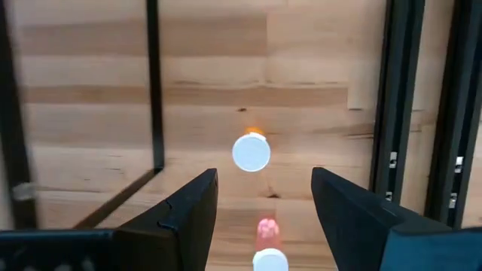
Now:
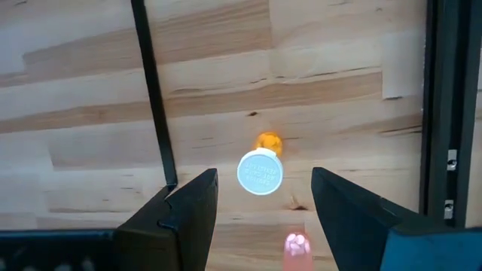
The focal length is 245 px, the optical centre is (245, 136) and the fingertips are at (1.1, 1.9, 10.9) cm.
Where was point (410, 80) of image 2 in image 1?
[368, 97]
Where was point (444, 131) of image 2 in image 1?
[389, 138]
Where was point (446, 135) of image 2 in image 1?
[390, 141]
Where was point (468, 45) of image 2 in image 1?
[407, 77]
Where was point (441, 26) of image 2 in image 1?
[391, 60]
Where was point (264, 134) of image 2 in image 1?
[250, 128]
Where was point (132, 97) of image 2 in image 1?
[133, 82]
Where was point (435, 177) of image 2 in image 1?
[381, 174]
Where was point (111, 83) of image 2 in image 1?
[114, 67]
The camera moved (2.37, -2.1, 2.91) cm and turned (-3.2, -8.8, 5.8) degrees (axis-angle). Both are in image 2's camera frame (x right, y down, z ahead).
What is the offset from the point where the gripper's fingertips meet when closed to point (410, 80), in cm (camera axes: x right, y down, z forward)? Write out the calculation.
Same point in image 1: (368, 97)
Lens distortion: small
Without the rotation = (368, 97) rotated by (3.2, 8.8, -5.8) degrees = (415, 63)
Disparity in y = 63 - 80 = -17 px
Pixels from centre = 63 - 136 = -73 px
Depth = (focal length * move down - pixels from centre * move ahead) / disparity = (245 * (-2.1) - (-73) * 2.91) / (-17) = (-514.5 - (-212.43)) / (-17) = -302.07 / (-17) = 17.8 cm
Right of the camera ≈ 12.2 cm
Down from the camera ≈ -4.1 cm
From the fingertips = (right, down, depth) - fingertips = (12.2, -4.1, 17.8) - (1.1, 1.9, 10.9) = (11.1, -6.0, 6.9) cm
Between the fingers? no
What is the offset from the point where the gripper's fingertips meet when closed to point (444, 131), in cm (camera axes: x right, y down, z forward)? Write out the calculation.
Same point in image 1: (389, 138)
Lens distortion: small
Without the rotation = (389, 138) rotated by (3.2, 8.8, -5.8) degrees = (444, 105)
Disparity in y = 105 - 131 = -26 px
Pixels from centre = 105 - 136 = -31 px
Depth = (focal length * move down - pixels from centre * move ahead) / disparity = (245 * (-2.1) - (-31) * 2.91) / (-26) = (-514.5 - (-90.21)) / (-26) = -424.29 / (-26) = 16.3 cm
Right of the camera ≈ 13.4 cm
Down from the camera ≈ -0.3 cm
From the fingertips = (right, down, depth) - fingertips = (13.4, -0.3, 16.3) - (1.1, 1.9, 10.9) = (12.3, -2.2, 5.4) cm
Between the fingers? no
